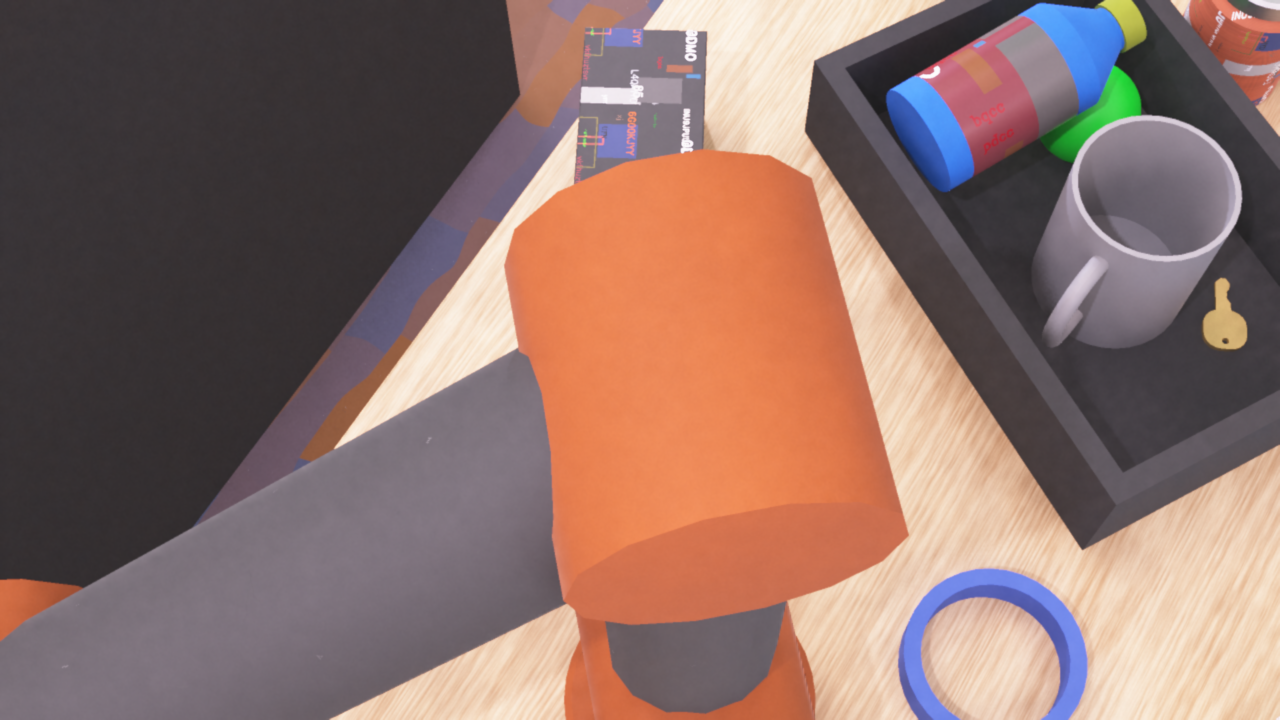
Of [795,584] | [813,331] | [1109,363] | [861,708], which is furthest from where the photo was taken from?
[1109,363]

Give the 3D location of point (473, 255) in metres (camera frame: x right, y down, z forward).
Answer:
(-0.167, -0.105, 1.663)

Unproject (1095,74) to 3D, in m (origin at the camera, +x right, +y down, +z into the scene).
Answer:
(0.245, -0.154, 0.890)

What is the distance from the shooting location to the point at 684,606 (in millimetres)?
479

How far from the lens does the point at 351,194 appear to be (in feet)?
4.92

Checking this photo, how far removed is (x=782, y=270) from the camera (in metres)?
0.45

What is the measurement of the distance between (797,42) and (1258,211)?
29.2cm

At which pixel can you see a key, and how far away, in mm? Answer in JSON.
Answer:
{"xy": [1223, 322], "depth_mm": 939}

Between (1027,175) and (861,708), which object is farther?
(1027,175)

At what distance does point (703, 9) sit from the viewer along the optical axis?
104.1 centimetres

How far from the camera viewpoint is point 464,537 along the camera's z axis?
0.46 meters

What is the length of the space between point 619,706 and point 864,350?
1.013 feet

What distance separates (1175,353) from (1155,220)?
7.9 centimetres

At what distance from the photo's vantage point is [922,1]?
1040mm

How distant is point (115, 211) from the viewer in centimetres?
117.7

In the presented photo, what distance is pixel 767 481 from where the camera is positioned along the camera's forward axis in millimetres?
413

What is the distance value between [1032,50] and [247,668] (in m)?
0.57

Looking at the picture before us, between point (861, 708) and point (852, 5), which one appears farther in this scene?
point (852, 5)
